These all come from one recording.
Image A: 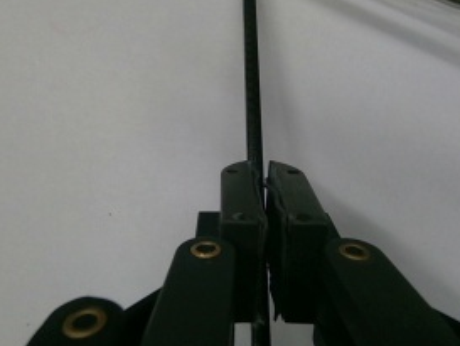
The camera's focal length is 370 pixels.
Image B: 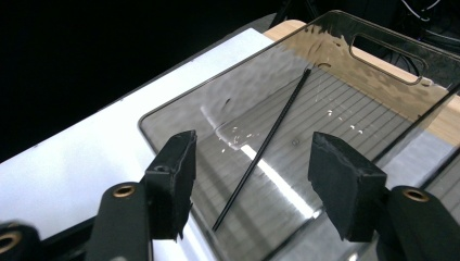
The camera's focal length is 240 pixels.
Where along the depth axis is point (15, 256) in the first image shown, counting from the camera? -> 13.9 cm
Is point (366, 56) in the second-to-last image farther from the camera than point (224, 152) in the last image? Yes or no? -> No
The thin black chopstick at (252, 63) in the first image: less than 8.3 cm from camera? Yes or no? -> No
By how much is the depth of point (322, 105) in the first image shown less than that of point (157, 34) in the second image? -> 51.9 cm
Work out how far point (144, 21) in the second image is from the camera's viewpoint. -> 62.1 cm
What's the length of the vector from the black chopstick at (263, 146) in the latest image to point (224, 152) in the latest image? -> 4.6 cm
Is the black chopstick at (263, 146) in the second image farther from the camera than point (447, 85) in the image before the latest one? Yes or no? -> Yes
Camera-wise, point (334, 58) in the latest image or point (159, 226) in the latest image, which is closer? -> Point (159, 226) in the latest image
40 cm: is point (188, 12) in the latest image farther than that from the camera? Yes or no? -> Yes
